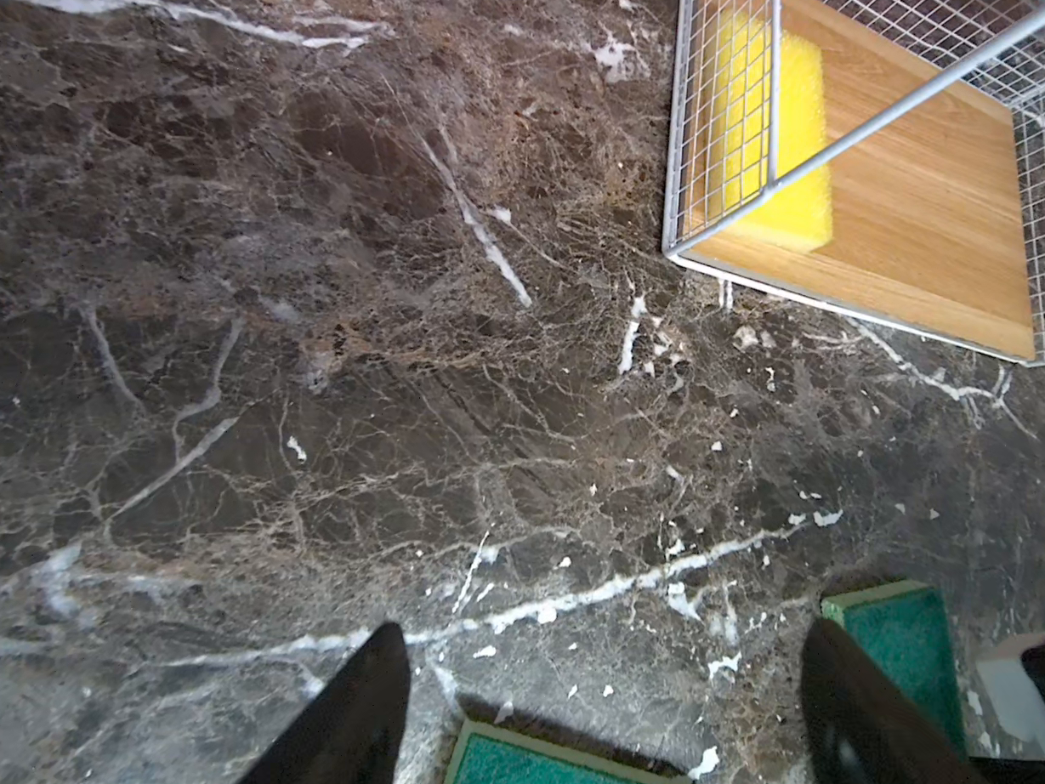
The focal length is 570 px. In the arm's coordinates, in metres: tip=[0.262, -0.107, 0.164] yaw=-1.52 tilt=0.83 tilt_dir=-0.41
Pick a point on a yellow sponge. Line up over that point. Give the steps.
Yellow sponge: pixel (790, 222)
Where the gripper would land: (436, 553)
Error right in the picture ≈ 0.166 m
Error up in the picture ≈ 0.149 m
Picture right, in the arm's axes = (cos(yaw), sin(yaw)) = (cos(-1.52), sin(-1.52)) = (0.051, -0.999)
Picture up, in the arm's axes = (-sin(yaw), cos(yaw)) = (0.999, 0.051)
Move = error right × picture right + error up × picture up = 0.166 × (0.051, -0.999) + 0.149 × (0.999, 0.051) = (0.157, -0.158) m
Target = tip + move = (0.262, -0.107) + (0.157, -0.158) = (0.419, -0.265) m
Distance to move = √(0.157² + (-0.158)²) = 0.223 m
Lined up already (within 0.02 m)? 0.223 ≥ 0.02, so no
